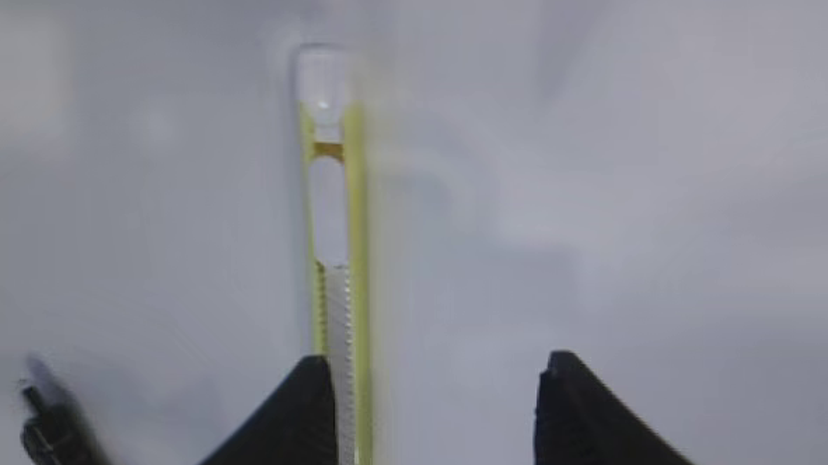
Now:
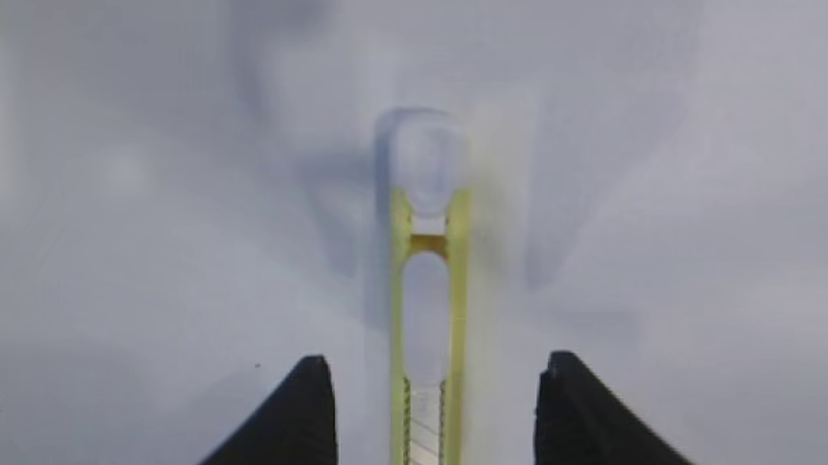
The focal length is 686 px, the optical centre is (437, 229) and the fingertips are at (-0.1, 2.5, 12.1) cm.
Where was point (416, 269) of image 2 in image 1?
[320, 170]
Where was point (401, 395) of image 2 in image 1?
[315, 276]
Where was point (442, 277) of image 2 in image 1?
[340, 177]
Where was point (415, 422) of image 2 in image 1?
[329, 299]
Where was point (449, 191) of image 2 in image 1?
[341, 107]
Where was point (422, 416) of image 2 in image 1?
[335, 294]
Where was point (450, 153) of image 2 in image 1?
[340, 77]
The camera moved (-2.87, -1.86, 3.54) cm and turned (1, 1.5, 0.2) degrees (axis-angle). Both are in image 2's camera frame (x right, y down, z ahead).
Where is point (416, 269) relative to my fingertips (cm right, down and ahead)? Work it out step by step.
Match in image 1: (320, 170)
Lens distortion: small
Without the rotation = (320, 170) rotated by (-1, -1.5, -0.2) degrees = (301, 182)
Shift in x = 301 − 416 = -115 px
Pixels from centre = 301 − 437 = -136 px
Depth = (focal length × move right − pixels from centre × move ahead) ÷ shift = (686 × (-2.87) − (-136) × 3.54) ÷ (-115) = (-1968.82 − (-481.44)) ÷ (-115) = -1487.38 ÷ (-115) = 12.9 cm
Right of the camera = (x − centre x) × depth ÷ focal length = (416 − 437) × 12.9 ÷ 686 = -0.4 cm
Down from the camera = (y − centre y) × depth ÷ focal length = (269 − 229) × 12.9 ÷ 686 = 0.8 cm
From the fingertips = (right, down, depth) − fingertips = (-0.4, 0.8, 12.9) − (-0.1, 2.5, 12.1) = (-0.3, -1.7, 0.8) cm
Between the fingers? no
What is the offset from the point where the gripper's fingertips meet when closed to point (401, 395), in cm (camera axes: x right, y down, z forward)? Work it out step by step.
Match in image 1: (315, 276)
Lens distortion: small
Without the rotation = (315, 276) rotated by (-1, -1.5, -0.2) degrees = (296, 289)
Shift in y = 289 − 395 = -106 px
Pixels from centre = 289 − 229 = 60 px
Depth = (focal length × move down − pixels from centre × move ahead) ÷ shift = (686 × (-1.86) − 60 × 3.54) ÷ (-106) = (-1275.96 − 212.4) ÷ (-106) = -1488.36 ÷ (-106) = 14.0 cm
Right of the camera = (x − centre x) × depth ÷ focal length = (401 − 437) × 14.0 ÷ 686 = -0.7 cm
Down from the camera = (y − centre y) × depth ÷ focal length = (395 − 229) × 14.0 ÷ 686 = 3.4 cm
From the fingertips = (right, down, depth) − fingertips = (-0.7, 3.4, 14.0) − (-0.1, 2.5, 12.1) = (-0.6, 0.9, 1.9) cm
Between the fingers? maybe
